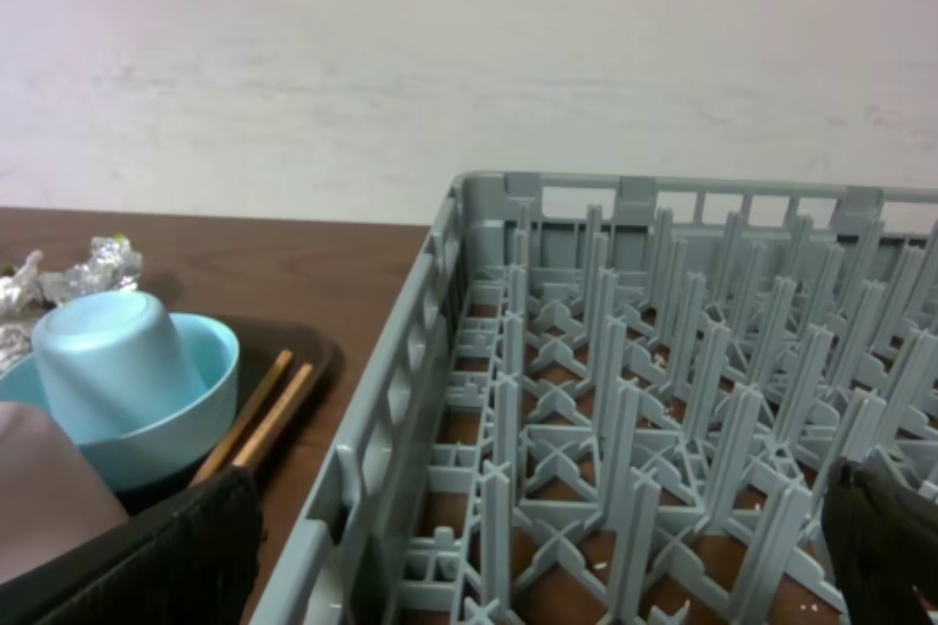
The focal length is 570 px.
The depth of the small light-blue bowl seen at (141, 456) is 27.9cm.
The side offset from the fingertips to the small light-blue bowl works out to 19.3cm to the left.
